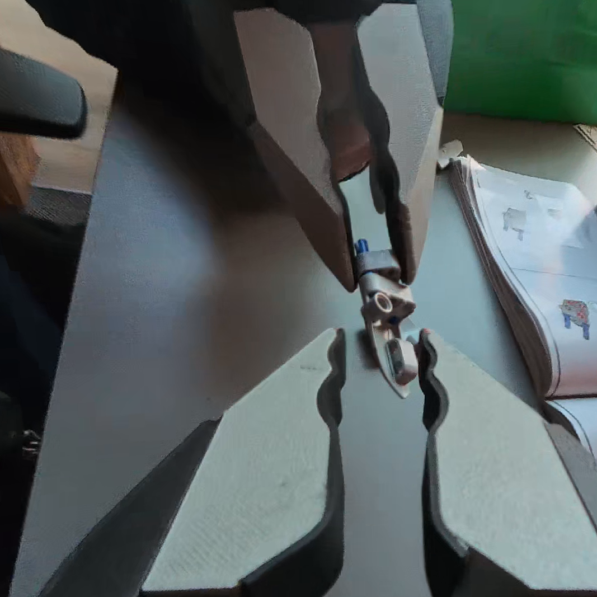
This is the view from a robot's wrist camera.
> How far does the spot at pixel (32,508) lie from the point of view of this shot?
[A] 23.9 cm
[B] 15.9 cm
B
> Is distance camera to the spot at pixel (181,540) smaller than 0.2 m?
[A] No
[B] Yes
B
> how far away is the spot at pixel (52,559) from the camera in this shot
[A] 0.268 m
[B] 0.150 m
B
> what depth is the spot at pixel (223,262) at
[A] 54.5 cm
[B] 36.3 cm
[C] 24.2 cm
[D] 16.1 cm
C
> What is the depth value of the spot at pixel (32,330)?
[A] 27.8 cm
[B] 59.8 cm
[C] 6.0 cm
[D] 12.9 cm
A
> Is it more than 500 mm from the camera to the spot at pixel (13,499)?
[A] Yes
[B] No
B
